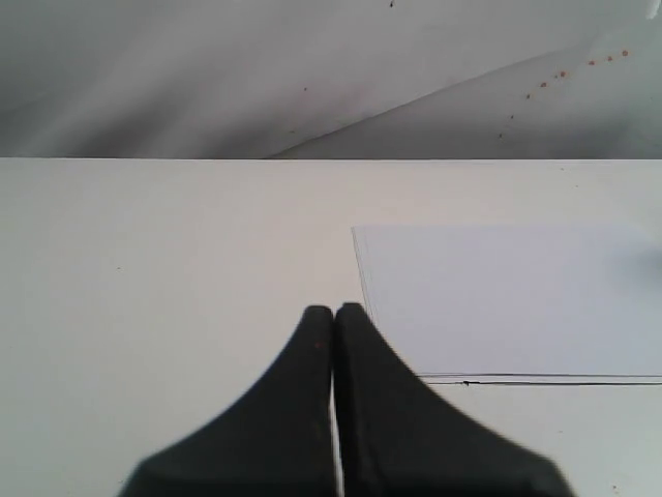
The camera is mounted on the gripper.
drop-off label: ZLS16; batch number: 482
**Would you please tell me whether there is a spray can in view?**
No, there isn't.

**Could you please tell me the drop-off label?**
The drop-off label is ZLS16.

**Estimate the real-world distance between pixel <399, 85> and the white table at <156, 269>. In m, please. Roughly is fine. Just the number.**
0.45

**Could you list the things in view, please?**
A dark gripper, a pale flat surface, a white rectangular sheet and a greyish-white backdrop.

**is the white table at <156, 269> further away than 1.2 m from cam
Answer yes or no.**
no

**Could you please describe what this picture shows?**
A dark two-part gripper points over a pale, flat surface with a plain white rectangular sheet lying on it, and a greyish-white backdrop with a few small reddish-brown spots is behind.

